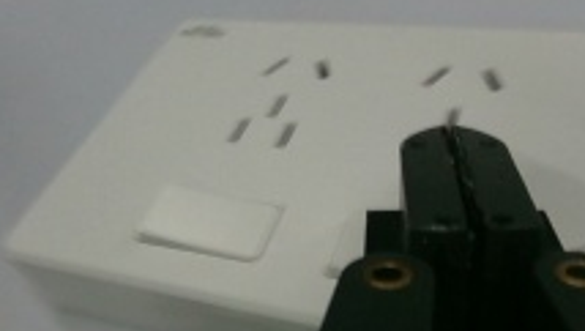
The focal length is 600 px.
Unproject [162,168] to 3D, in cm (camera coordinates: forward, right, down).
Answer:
(14.6, -2.9, 0.0)

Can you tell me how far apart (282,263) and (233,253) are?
0.035ft

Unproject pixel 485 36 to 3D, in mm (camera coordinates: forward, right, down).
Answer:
(143, 48, -32)

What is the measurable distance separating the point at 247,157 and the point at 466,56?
0.058 m

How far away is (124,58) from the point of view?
0.231 meters

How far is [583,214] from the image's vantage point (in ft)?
0.336

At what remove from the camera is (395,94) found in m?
0.139

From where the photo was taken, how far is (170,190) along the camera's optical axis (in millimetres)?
138

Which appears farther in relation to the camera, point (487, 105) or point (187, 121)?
point (187, 121)

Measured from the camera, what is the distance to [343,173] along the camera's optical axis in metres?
0.127

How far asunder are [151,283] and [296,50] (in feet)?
0.234

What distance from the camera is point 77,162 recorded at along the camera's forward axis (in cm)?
15.7

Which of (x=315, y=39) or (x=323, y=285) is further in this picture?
(x=315, y=39)

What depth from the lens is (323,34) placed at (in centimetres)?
16.3

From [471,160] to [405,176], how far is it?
0.034ft

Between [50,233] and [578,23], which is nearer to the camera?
[50,233]

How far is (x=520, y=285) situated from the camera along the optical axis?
71mm
